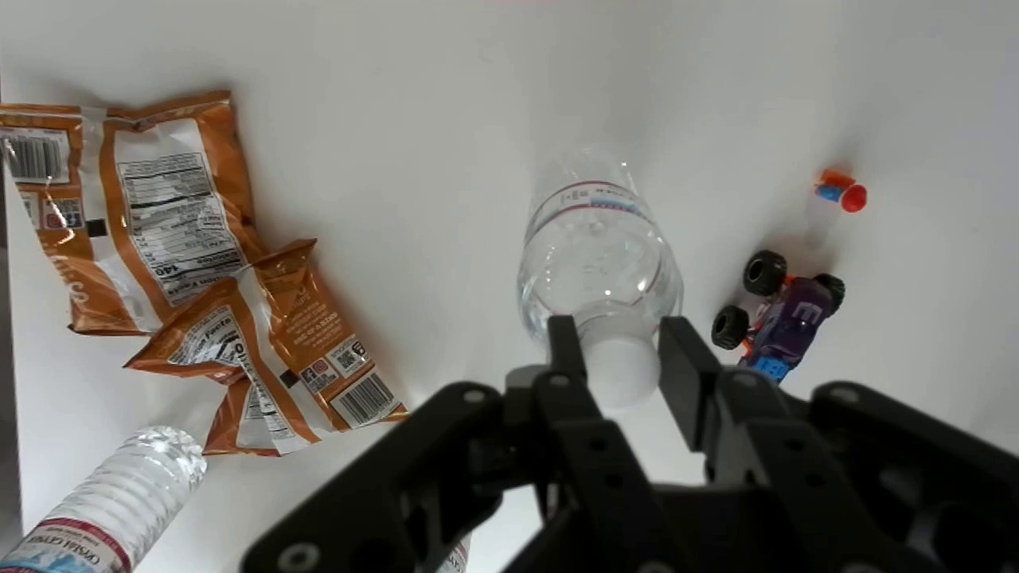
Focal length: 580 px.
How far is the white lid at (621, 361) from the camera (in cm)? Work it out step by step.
True size ≈ 2.3 cm
Edge pixels: (616, 332), (630, 406)
Size in the image = √((630 - 616)² + (406 - 332)²) = 75 px
Depth = focal length · true size / size in the image = 580 · 2.3 / 75 = 17.8 cm
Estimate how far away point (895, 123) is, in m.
0.32
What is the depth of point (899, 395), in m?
0.39
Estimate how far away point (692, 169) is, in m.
0.34
